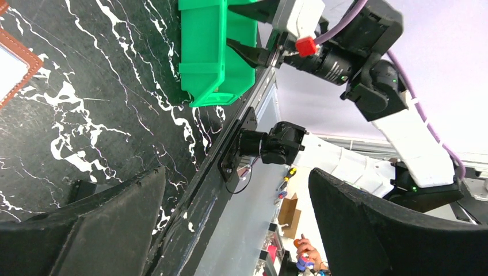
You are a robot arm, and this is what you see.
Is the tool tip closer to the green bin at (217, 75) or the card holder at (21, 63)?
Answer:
card holder
